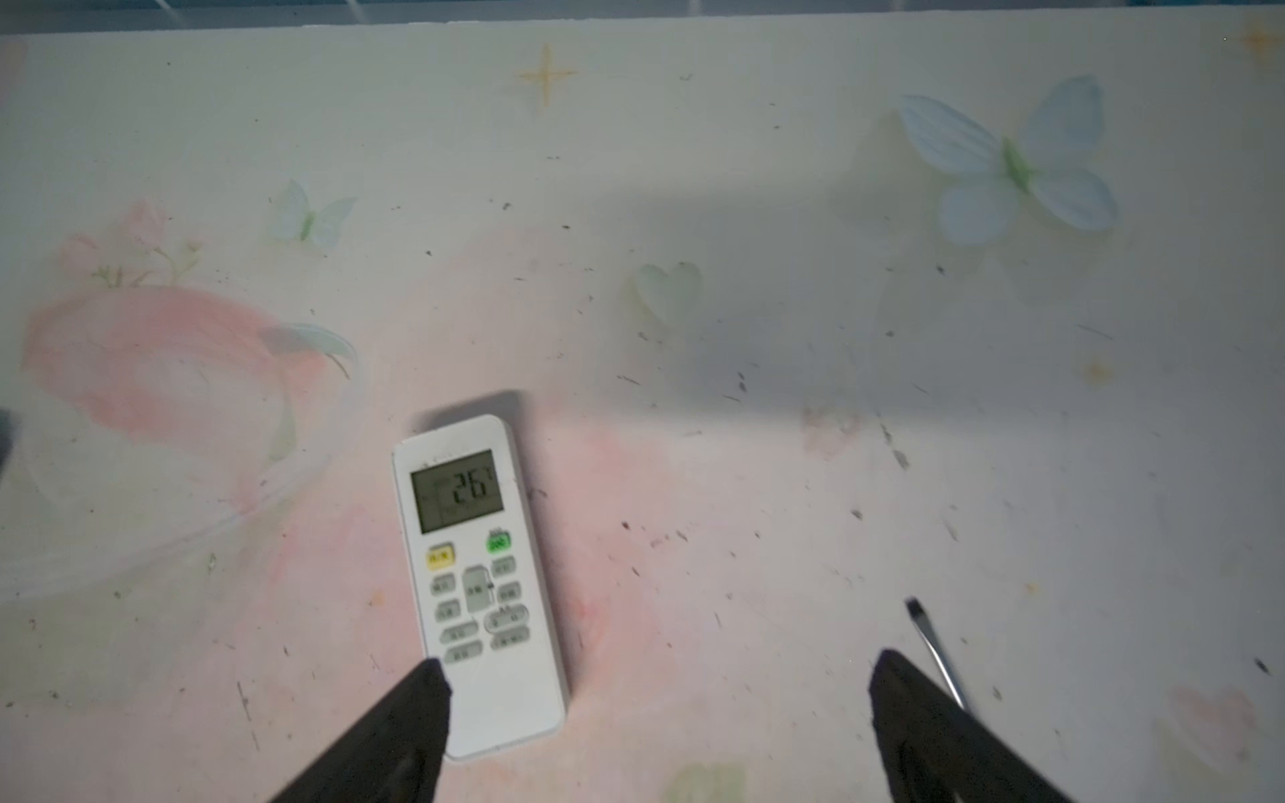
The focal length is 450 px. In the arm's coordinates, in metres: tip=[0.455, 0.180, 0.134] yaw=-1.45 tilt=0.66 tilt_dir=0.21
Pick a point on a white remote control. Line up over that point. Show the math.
White remote control: at (488, 631)
Spot straight below the gripper: (664, 588)
Offset right in the picture ≈ -0.077 m
Offset up in the picture ≈ -0.016 m
Picture right, in the arm's axes = (cos(yaw), sin(yaw)) = (cos(-1.45), sin(-1.45)) = (0.121, -0.993)
Picture up, in the arm's axes = (-sin(yaw), cos(yaw)) = (0.993, 0.121)
Move = offset right × picture right + offset up × picture up = -0.077 × (0.121, -0.993) + (-0.016) × (0.993, 0.121) = (-0.025, 0.075) m
Goal = tip + move = (0.455, 0.180) + (-0.025, 0.075) = (0.430, 0.255) m
Length of the move = √((-0.025)² + 0.075²) = 0.079 m
Already lined up (within 0.02 m)? 0.079 ≥ 0.02, so no
